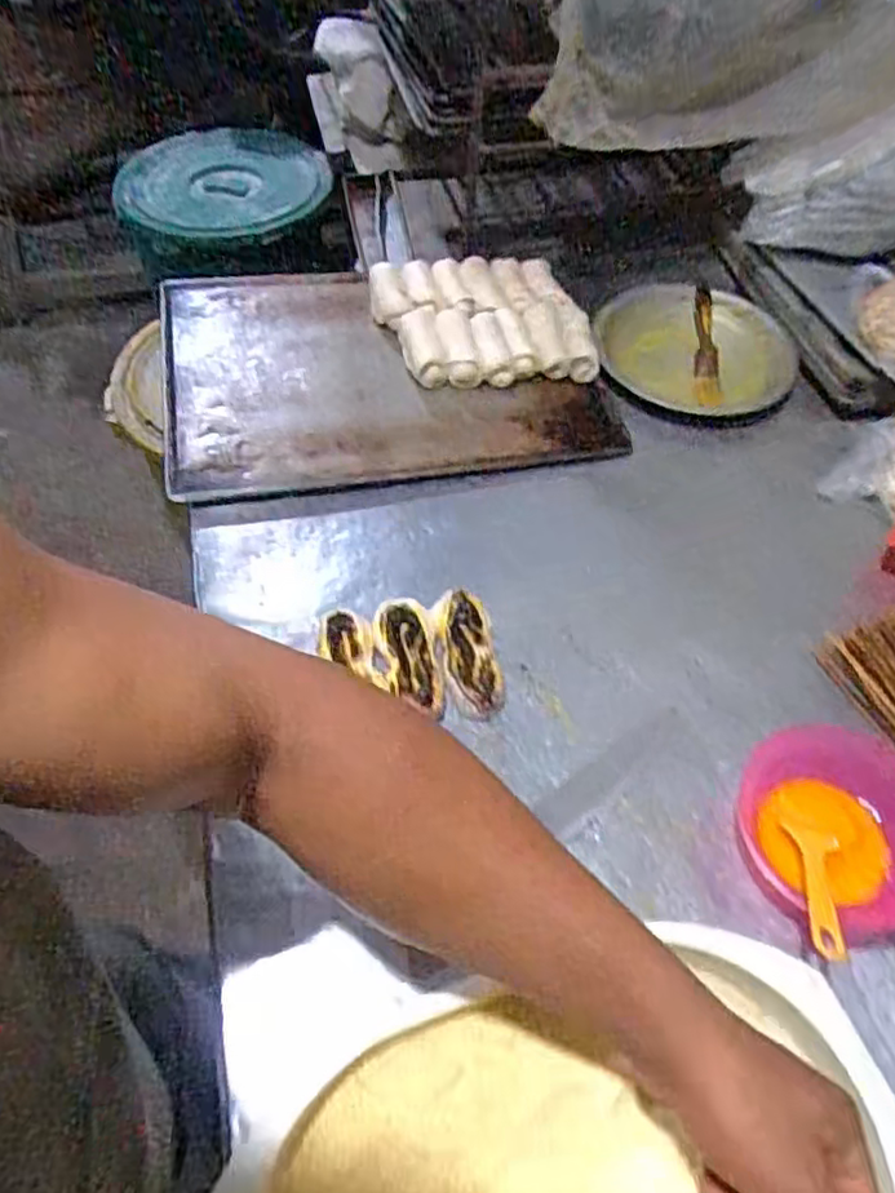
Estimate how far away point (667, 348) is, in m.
0.858
